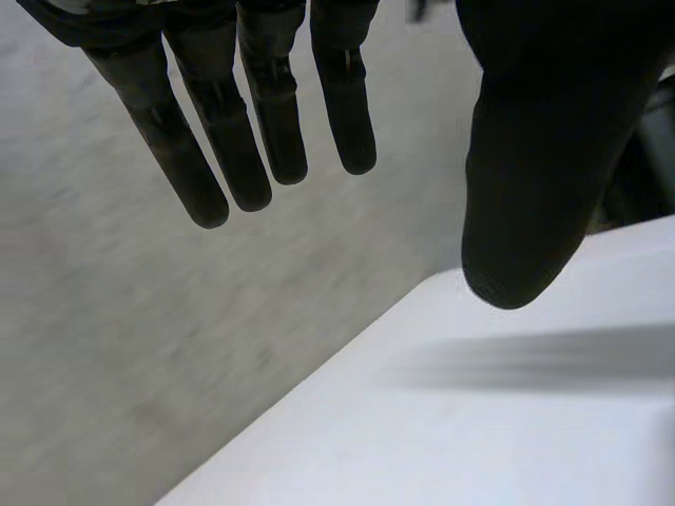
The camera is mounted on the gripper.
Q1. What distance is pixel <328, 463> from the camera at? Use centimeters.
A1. 42.1 cm.

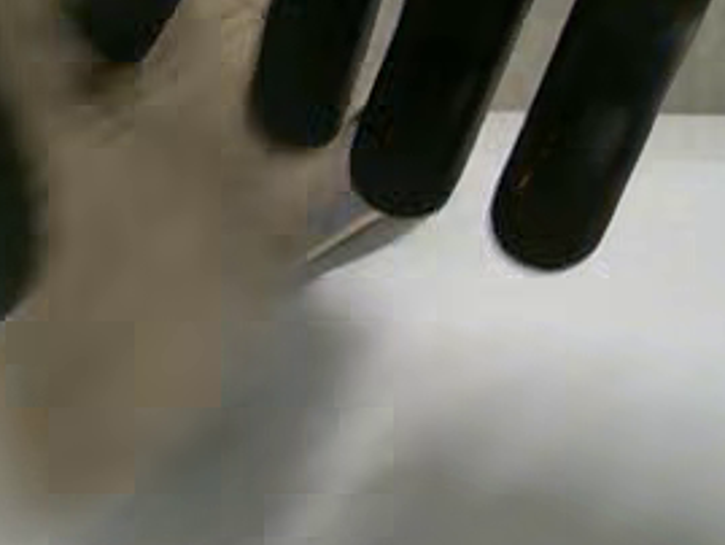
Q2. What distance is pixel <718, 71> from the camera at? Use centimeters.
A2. 62.2 cm.

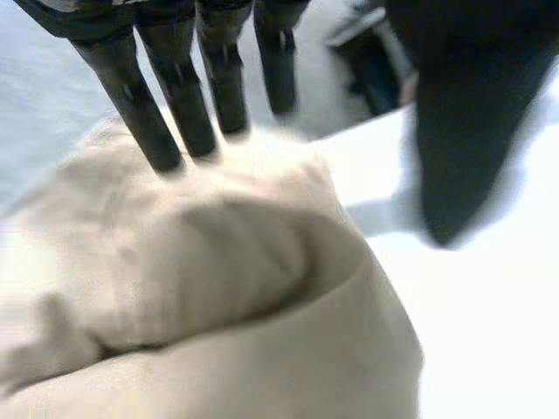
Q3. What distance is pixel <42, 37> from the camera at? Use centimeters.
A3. 70.3 cm.

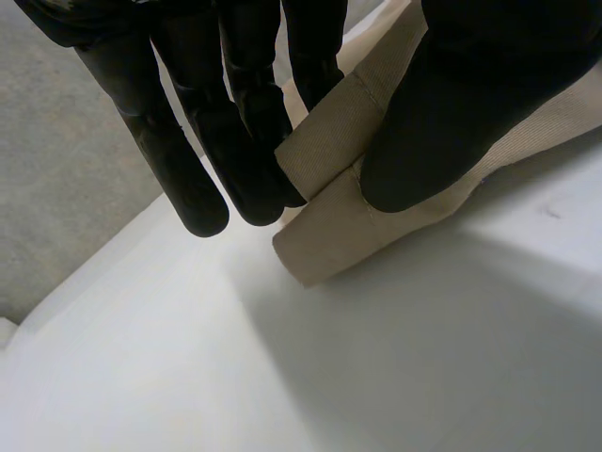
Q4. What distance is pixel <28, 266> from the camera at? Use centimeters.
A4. 52.7 cm.

